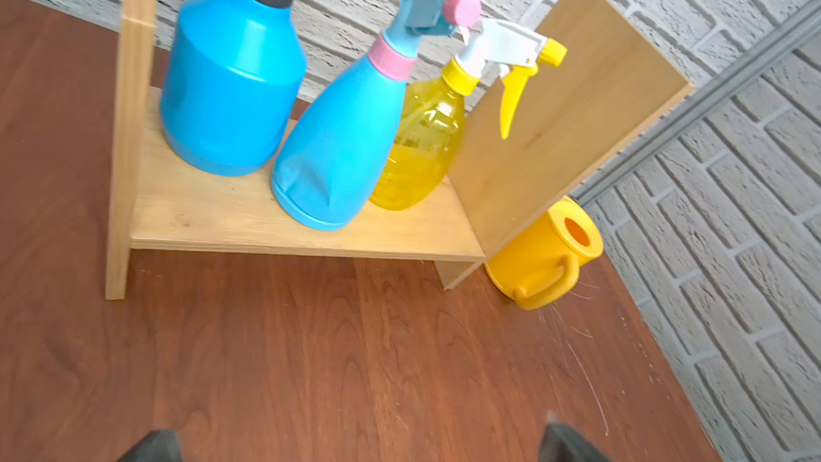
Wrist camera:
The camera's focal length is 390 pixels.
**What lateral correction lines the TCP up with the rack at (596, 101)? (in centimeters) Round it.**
20 cm to the right

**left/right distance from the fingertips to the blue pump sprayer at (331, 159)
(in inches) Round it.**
1 in to the left

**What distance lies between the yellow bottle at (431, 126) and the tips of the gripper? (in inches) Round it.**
11 in

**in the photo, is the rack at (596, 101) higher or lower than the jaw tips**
higher

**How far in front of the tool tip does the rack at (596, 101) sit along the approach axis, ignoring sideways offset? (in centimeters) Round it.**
29 cm

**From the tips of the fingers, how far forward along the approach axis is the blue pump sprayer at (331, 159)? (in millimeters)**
212 mm

